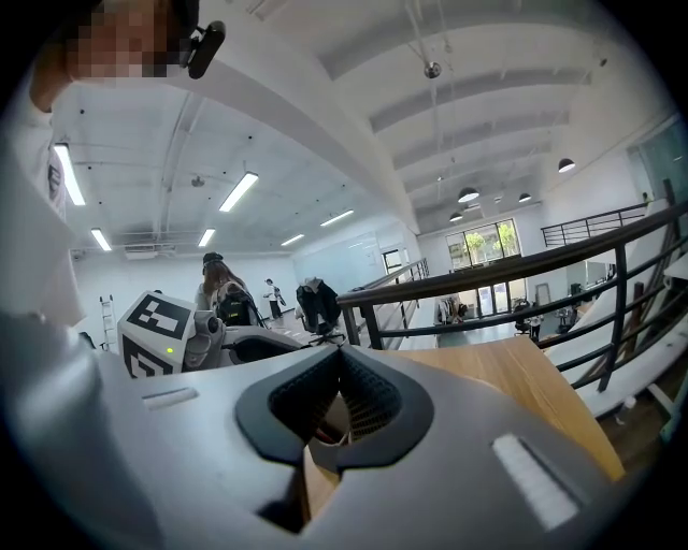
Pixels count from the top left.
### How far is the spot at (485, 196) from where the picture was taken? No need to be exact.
4.5m

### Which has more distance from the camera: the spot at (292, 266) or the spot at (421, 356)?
the spot at (292, 266)

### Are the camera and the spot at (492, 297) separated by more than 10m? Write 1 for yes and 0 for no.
0

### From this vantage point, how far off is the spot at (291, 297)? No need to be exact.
6.7m

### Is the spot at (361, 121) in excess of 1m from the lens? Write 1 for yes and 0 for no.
1

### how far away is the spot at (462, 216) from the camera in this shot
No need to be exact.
5.4m

